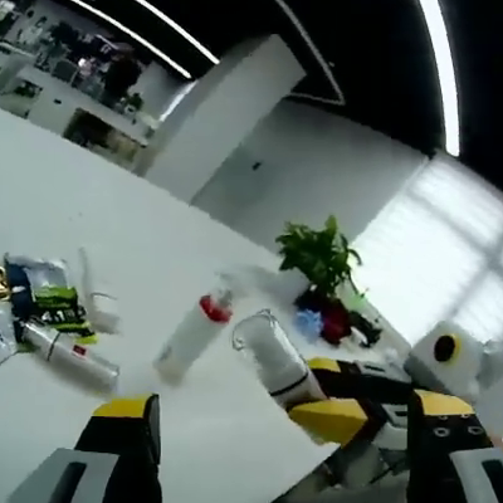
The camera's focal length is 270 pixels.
Which is nearer to the camera, would you say: the white bottle at pixel [204, 322] or the potted plant at pixel [321, 253]? the white bottle
Measured side to side, is the white bottle at pixel [204, 322] larger than 2.3 centimeters? yes
For the log: distance between the potted plant at pixel [321, 253] and the white bottle at pixel [204, 322]? 82.8 centimeters
